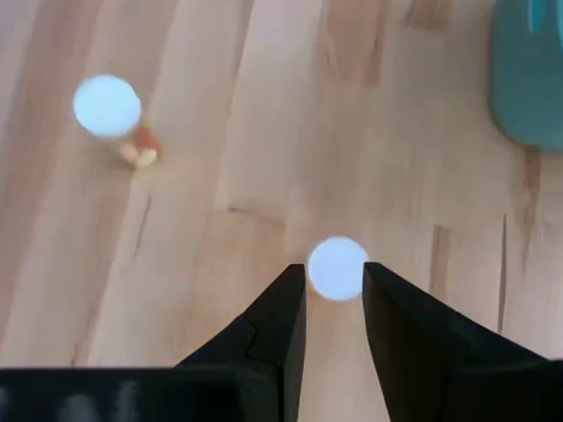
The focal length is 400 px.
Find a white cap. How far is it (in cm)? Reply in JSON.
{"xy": [107, 103], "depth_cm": 16.5}
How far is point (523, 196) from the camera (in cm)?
23.7
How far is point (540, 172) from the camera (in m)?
0.242
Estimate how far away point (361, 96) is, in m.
0.239
